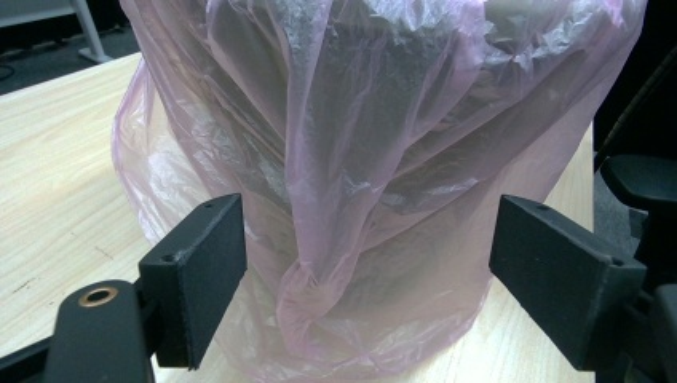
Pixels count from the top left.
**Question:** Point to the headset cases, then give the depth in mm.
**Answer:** Headset cases not visible

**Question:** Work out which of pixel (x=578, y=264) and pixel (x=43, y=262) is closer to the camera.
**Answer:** pixel (x=578, y=264)

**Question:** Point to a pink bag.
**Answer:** (x=384, y=160)

